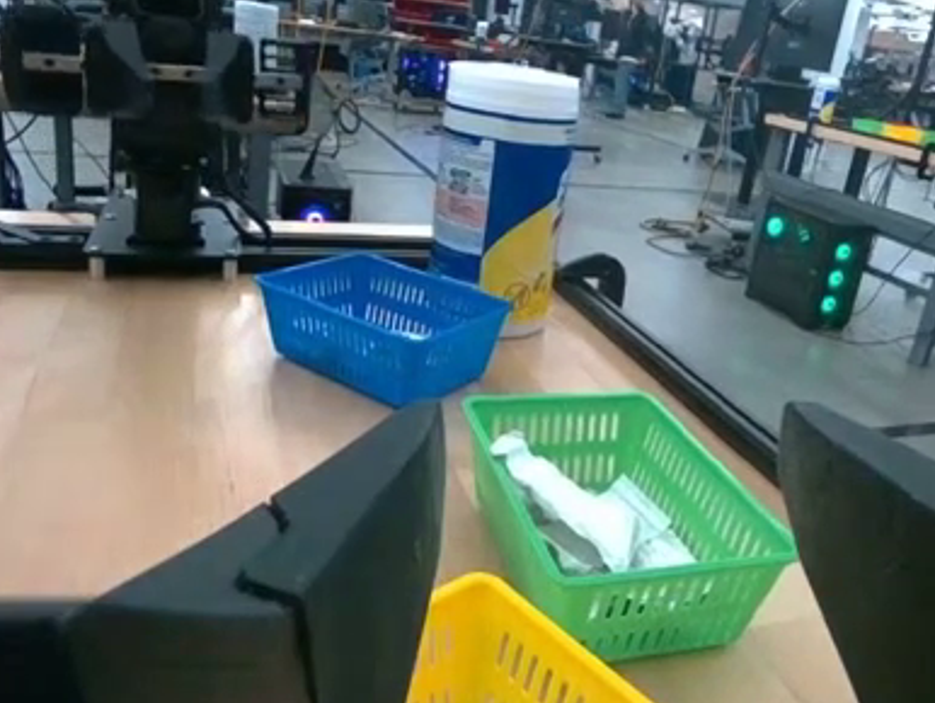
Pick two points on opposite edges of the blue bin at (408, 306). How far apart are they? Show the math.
Actual size ≈ 16.9 cm
Edge pixels: (259, 288), (487, 364)
Apparent size = √((487 − 259)² + (364 − 288)²) = 240 px
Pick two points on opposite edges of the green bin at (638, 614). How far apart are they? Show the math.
Actual size ≈ 16.9 cm
Edge pixels: (488, 395), (733, 640)
Apparent size = √((733 − 488)² + (640 − 395)²) = 346 px
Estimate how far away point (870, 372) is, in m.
2.72
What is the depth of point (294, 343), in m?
0.56
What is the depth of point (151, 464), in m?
0.43
